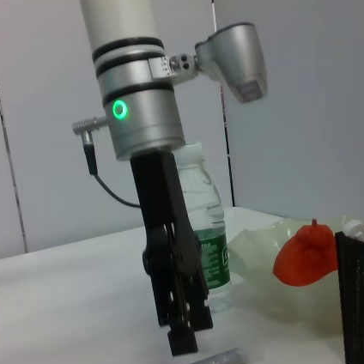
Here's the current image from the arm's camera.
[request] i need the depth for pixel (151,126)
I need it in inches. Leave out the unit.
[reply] 14.8
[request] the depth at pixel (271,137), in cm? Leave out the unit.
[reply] 90.6
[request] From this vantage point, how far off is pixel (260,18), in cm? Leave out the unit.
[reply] 87.1
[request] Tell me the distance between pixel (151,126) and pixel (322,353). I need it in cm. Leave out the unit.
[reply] 24.2
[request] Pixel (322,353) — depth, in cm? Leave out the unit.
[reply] 44.1
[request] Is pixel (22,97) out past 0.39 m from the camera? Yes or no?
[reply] Yes.
